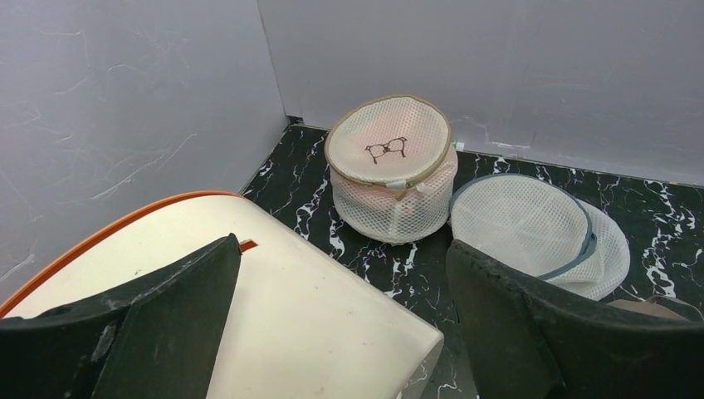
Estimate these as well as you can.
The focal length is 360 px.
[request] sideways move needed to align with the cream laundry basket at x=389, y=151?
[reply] 58 mm right.
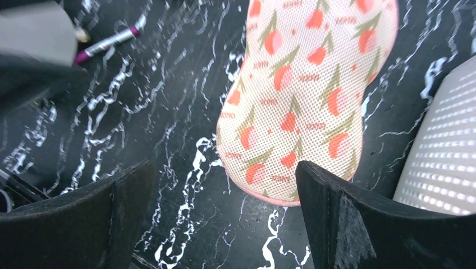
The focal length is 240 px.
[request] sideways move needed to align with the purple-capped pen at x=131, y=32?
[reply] 161 mm left.
